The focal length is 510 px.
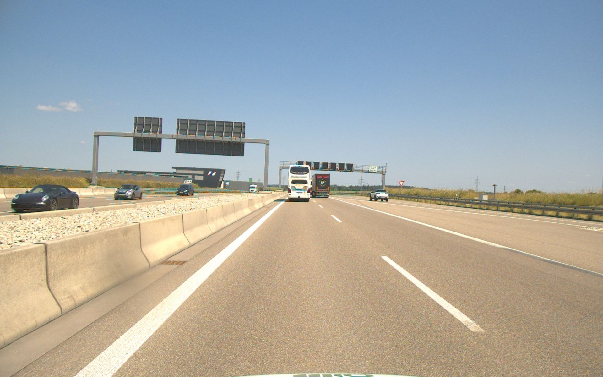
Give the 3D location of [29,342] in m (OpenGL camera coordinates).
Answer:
(-2.76, -1.49, -5.06)

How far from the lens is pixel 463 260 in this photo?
37.9 ft

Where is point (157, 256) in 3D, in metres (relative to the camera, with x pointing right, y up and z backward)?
(-2.94, -1.33, -9.97)

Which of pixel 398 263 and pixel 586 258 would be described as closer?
pixel 398 263

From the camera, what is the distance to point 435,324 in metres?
5.95

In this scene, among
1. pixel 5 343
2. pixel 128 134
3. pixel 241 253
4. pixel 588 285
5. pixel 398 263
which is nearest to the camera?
pixel 5 343

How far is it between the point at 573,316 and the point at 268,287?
4.25 m

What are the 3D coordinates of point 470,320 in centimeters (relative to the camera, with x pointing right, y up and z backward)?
(200, -157, -618)

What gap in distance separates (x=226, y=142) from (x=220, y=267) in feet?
185

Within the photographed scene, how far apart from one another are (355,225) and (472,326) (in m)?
16.0

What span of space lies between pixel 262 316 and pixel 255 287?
1.78m

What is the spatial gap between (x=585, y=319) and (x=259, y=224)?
16.6 m

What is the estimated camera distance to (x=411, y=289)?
801cm

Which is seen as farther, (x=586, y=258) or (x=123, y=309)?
(x=586, y=258)

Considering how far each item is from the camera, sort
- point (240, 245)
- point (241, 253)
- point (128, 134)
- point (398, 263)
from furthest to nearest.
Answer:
point (128, 134) → point (240, 245) → point (241, 253) → point (398, 263)

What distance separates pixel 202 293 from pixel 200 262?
3.10 meters

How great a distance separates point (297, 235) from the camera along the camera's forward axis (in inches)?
666

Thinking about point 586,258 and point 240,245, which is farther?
point 240,245

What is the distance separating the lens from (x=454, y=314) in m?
6.39

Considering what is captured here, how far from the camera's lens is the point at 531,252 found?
13.3 meters

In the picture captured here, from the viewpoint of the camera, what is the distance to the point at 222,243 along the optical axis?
561 inches

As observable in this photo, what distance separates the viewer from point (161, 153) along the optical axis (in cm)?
6539

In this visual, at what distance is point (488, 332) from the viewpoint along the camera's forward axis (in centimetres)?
564
